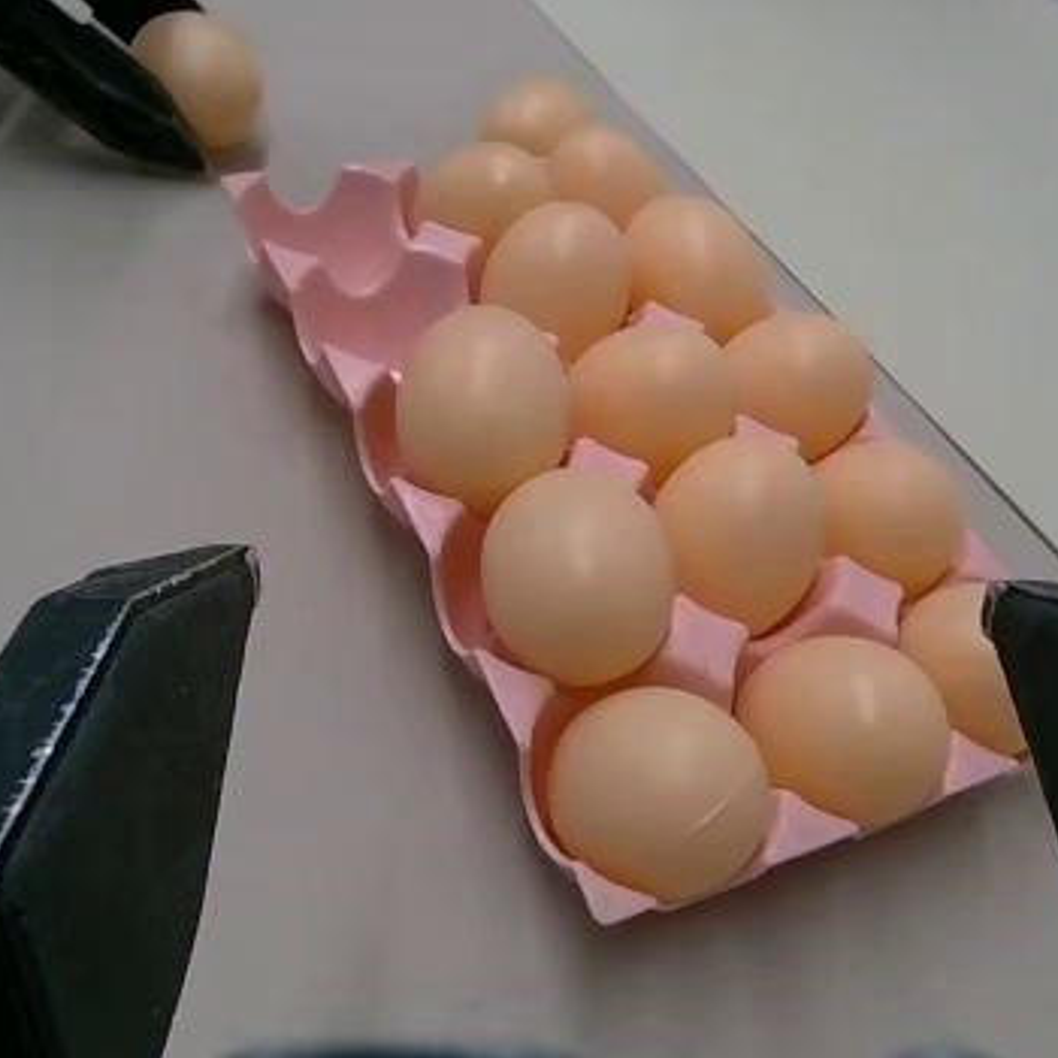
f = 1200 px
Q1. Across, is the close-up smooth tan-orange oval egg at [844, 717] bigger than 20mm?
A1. Yes

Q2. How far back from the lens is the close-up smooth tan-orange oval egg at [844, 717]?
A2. Around 230mm

